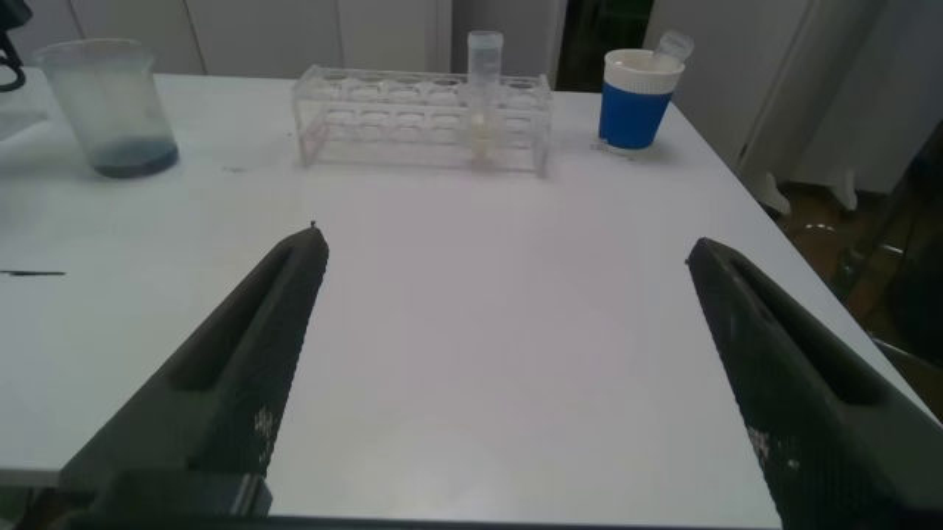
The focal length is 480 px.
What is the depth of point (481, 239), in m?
0.381
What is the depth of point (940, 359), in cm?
119.0
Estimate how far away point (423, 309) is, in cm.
31.7
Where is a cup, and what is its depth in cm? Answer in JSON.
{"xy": [640, 86], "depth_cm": 45.8}
